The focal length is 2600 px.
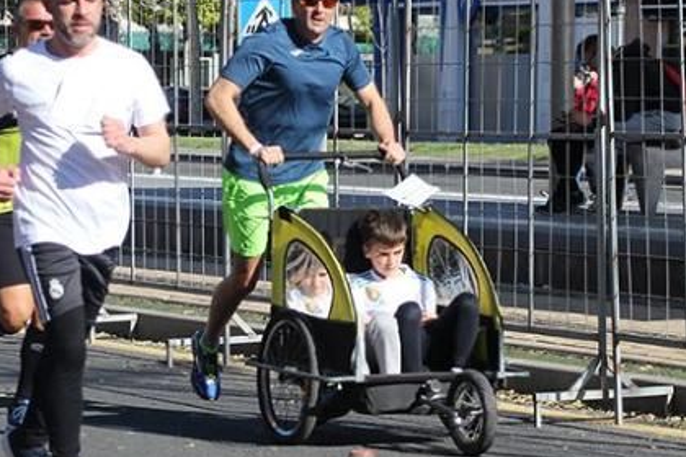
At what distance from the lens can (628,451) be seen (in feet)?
35.2

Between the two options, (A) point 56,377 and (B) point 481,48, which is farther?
(B) point 481,48

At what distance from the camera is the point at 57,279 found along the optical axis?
8.67m

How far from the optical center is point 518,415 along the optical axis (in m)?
11.9

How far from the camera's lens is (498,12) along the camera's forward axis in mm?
12574

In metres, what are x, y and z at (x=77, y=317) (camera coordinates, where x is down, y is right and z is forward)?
(0.30, -0.88, 8.67)

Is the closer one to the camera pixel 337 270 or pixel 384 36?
pixel 337 270

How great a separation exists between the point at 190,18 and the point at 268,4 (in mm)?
474

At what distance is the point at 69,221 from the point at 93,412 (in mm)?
3289

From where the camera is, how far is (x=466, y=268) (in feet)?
35.1

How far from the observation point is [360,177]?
1301 centimetres

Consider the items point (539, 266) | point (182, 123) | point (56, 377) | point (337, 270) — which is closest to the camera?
point (56, 377)

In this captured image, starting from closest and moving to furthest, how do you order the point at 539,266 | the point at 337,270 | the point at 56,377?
1. the point at 56,377
2. the point at 337,270
3. the point at 539,266

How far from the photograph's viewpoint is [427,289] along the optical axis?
35.3 ft

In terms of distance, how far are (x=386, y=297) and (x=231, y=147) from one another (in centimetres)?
142

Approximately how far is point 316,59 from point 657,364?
2446 millimetres

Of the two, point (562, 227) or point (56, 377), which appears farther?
point (562, 227)

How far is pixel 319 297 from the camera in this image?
34.9ft

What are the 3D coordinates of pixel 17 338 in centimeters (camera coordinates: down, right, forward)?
(65, -193, 1543)

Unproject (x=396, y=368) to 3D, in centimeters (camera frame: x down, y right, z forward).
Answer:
(57, 22, 1059)

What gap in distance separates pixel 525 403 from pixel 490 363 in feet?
5.56

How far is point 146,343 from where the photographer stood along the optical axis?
15187 mm

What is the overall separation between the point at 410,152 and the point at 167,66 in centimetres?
261
